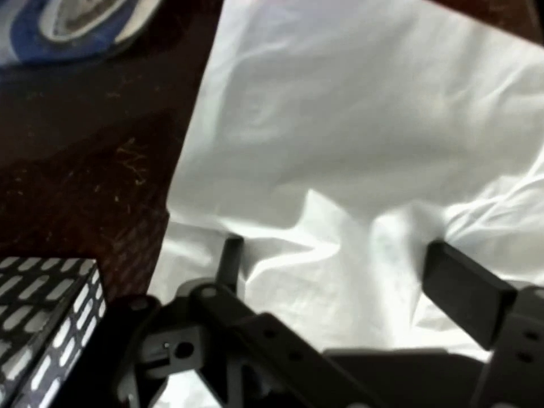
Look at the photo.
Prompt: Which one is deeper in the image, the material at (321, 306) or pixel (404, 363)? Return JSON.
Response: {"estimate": "material at (321, 306)"}

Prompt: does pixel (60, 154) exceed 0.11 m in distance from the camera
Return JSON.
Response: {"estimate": true}

